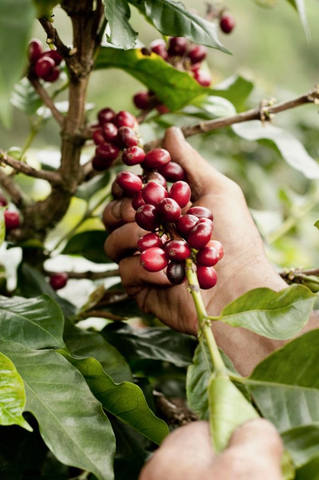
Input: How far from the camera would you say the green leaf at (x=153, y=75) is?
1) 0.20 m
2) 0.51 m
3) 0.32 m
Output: 2
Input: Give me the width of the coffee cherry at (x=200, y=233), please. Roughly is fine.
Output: 0.01 m
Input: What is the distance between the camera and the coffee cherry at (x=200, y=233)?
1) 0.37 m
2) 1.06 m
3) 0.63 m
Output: 1
